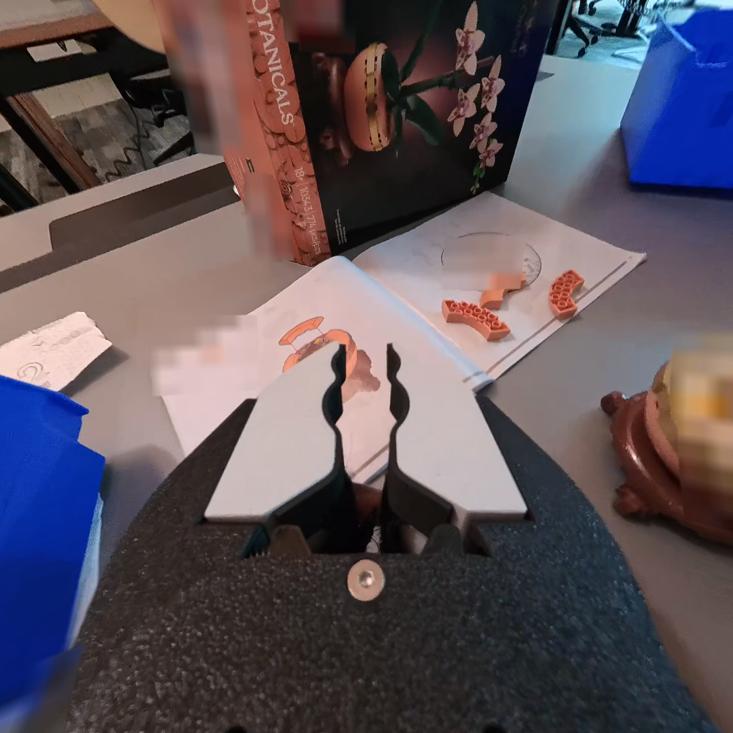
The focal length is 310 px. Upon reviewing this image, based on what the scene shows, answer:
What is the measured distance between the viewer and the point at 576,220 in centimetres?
31.2

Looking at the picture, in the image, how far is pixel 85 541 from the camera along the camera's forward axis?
0.166m

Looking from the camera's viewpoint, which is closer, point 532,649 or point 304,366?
point 532,649

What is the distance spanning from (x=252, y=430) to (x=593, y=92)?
743mm

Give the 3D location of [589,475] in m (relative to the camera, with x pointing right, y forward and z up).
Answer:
(0.127, 0.175, -0.062)

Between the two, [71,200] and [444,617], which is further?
[71,200]

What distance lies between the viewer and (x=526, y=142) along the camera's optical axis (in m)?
0.422

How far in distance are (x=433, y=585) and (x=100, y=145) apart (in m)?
3.565

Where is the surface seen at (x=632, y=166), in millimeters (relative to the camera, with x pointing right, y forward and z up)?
(281, 325, 211)

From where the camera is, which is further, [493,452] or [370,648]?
[493,452]

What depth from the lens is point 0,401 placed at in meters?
0.139

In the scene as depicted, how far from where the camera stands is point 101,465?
0.190 metres

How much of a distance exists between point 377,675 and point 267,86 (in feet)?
0.899

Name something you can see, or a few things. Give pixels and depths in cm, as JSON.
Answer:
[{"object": "white paper bag", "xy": [51, 356], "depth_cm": 25.4}, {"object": "open instruction booklet", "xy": [415, 276], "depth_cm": 28.1}, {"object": "dark set box", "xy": [396, 118], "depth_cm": 24.7}, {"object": "blue bin", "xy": [39, 495], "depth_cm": 14.7}, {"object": "part-built pot", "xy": [653, 456], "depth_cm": 15.3}]

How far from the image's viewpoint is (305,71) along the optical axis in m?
0.198

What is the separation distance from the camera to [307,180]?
24.5cm

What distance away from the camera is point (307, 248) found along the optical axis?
28.9cm

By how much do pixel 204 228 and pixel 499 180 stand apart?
0.349 m
